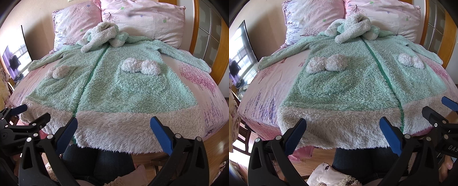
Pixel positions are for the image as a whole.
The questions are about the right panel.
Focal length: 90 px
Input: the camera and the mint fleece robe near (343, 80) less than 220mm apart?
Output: Yes.
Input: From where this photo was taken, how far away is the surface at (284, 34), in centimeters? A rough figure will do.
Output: Looks like 49cm.
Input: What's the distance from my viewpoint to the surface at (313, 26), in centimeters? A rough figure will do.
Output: 38cm from the camera.
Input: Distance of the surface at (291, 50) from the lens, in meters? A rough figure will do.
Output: Depth: 0.33m.
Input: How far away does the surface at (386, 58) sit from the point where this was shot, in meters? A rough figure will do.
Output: I'd say 0.22m.
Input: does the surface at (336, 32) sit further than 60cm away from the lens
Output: No.
